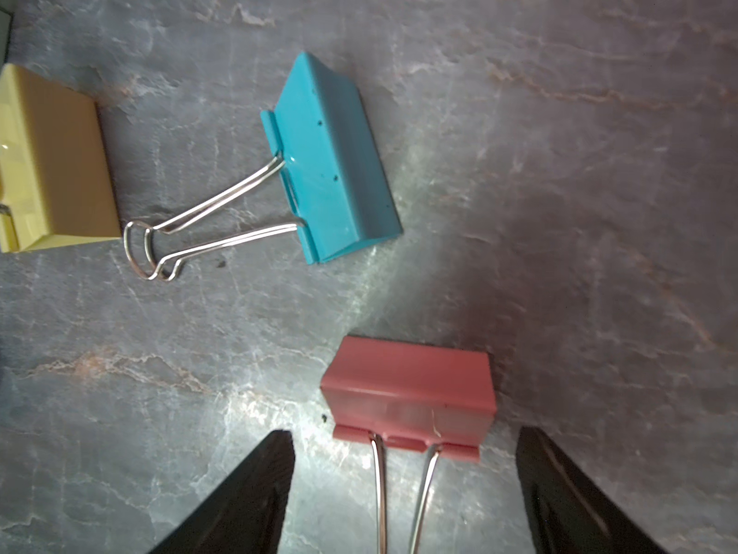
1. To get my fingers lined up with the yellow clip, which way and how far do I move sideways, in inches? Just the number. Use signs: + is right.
-4.7
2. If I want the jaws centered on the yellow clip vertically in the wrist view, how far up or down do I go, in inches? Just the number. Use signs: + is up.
+2.8
